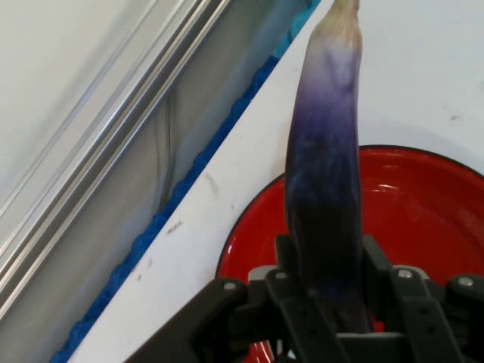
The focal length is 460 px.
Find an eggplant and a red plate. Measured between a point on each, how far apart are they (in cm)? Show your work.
Eggplant: pixel (324, 174), depth ≈ 15.1 cm
Red plate: pixel (423, 205), depth ≈ 36.1 cm
Gap in the image plane ≈ 11.7 cm
Depth gap = 36.1 - 15.1 = 21.0 cm
Total distance = √(gap in the image plane² + depth gap²) = √(11.7² + 21.0²) = 24.0 cm
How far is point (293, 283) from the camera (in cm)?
13.1
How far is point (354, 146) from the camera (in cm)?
15.2
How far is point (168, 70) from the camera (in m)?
0.512
